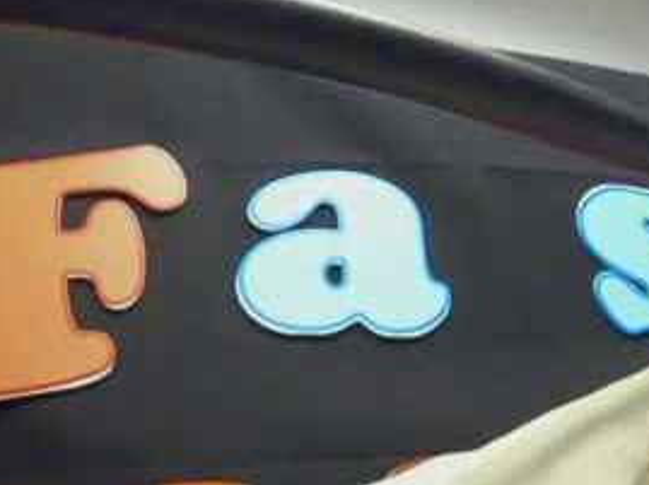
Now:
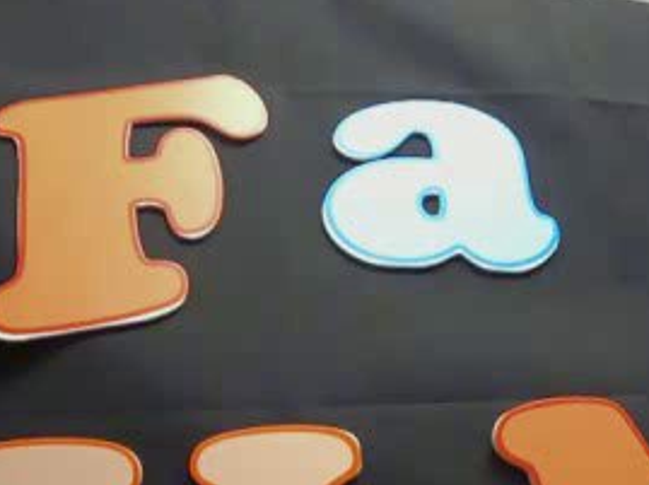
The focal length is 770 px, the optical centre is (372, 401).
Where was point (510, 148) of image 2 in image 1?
[410, 217]
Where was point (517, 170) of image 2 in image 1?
[415, 239]
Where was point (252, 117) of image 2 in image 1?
[173, 188]
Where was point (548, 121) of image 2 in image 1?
[448, 189]
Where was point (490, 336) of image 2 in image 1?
[386, 398]
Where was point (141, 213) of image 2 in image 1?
[72, 284]
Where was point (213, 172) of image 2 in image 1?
[137, 243]
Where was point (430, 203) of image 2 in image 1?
[334, 273]
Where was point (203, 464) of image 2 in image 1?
out of view
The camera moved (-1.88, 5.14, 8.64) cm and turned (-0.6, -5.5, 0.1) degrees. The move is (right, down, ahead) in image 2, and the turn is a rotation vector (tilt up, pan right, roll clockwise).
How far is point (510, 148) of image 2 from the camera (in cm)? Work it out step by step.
Match in image 1: (410, 217)
Lens distortion: too large to triangulate
Depth: about 73.8 cm
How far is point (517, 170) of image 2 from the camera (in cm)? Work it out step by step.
Match in image 1: (415, 239)
Lens distortion: too large to triangulate
Depth: about 72.9 cm
